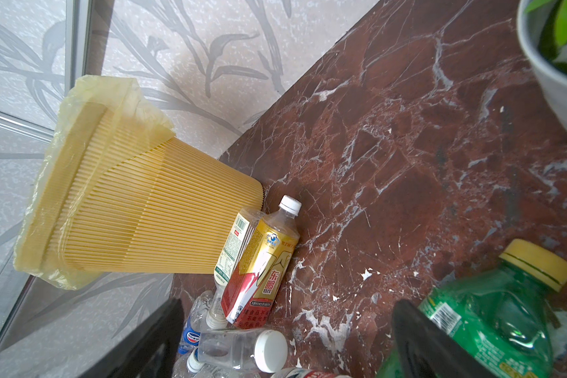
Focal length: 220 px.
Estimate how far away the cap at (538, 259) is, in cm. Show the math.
Real size ≈ 1.8 cm
Opposite edges: (530, 274), (545, 249)
Size in pixels = √((545 - 530)² + (274 - 249)²) = 29 px
Depth = focal length · real size / size in pixels = 220 · 1.8 / 29 = 13.7 cm
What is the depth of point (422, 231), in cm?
21.9
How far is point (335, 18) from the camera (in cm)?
41.8
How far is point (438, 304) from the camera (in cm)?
16.1
